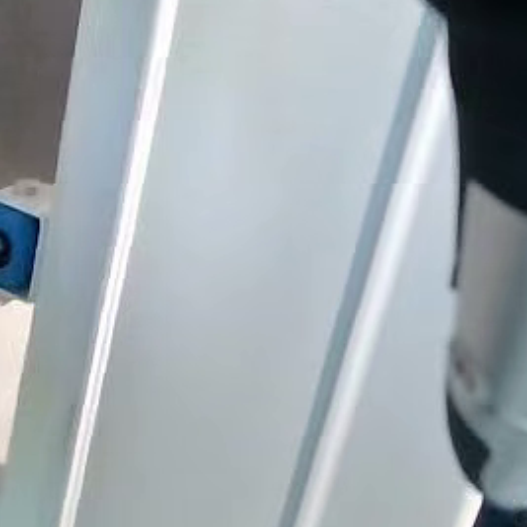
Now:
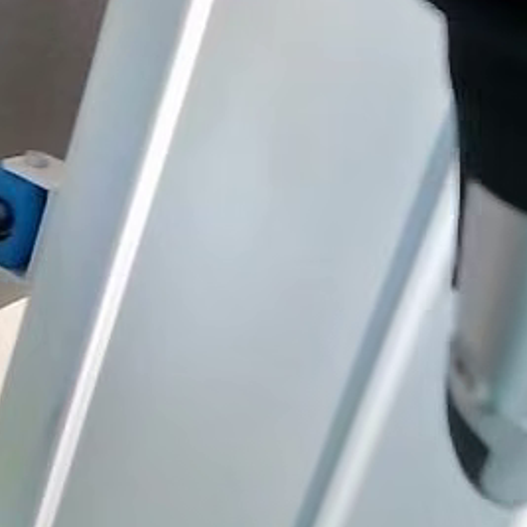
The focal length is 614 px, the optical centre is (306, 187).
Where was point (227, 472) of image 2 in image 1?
[224, 459]
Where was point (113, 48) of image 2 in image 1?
[84, 85]
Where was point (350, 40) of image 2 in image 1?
[296, 75]
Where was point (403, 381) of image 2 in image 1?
[368, 371]
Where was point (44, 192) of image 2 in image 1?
[36, 220]
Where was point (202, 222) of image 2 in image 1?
[181, 244]
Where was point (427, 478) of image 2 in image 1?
[394, 451]
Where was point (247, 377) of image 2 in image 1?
[234, 377]
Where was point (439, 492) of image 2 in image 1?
[405, 462]
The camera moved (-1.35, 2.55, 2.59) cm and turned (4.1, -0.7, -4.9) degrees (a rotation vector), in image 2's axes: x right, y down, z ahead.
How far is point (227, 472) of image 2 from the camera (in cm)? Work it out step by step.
In image 1: (224, 459)
Lens distortion: small
With the camera's turn undone = (224, 459) rotated by (-4.1, 0.7, 4.9) degrees = (203, 505)
Shift in y = 505 - 472 = 33 px
Pixels from centre = 505 - 187 = 318 px
Depth = (focal length * move down - pixels from centre * move ahead) / shift = (614 * 2.55 - 318 * 2.59) / 33 = (1565.7 - 823.62) / 33 = 742.08 / 33 = 22.5 cm
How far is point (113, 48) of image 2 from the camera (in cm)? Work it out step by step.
In image 1: (84, 85)
Lens distortion: small
With the camera's turn undone = (84, 85) rotated by (-4.1, 0.7, 4.9) degrees = (102, 112)
Shift in y = 112 - 48 = 64 px
Pixels from centre = 112 - 187 = -75 px
Depth = (focal length * move down - pixels from centre * move ahead) / shift = (614 * 2.55 - (-75) * 2.59) / 64 = (1565.7 - (-194.25)) / 64 = 1759.95 / 64 = 27.5 cm
